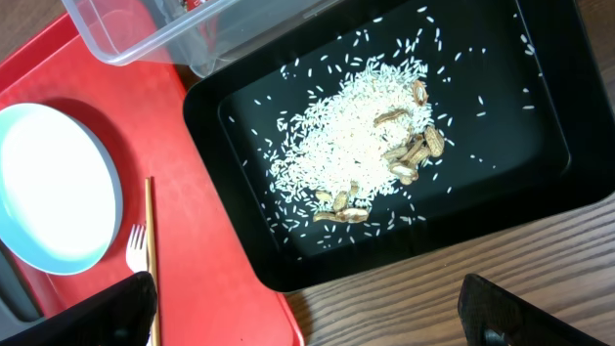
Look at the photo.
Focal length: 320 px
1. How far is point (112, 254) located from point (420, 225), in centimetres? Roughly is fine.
33cm
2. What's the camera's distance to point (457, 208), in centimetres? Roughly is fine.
26cm
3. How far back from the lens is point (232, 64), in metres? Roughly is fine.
0.24m
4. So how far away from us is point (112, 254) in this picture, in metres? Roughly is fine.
0.35m
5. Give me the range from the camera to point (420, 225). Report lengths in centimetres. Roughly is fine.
27cm
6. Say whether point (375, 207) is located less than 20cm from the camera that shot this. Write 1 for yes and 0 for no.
0
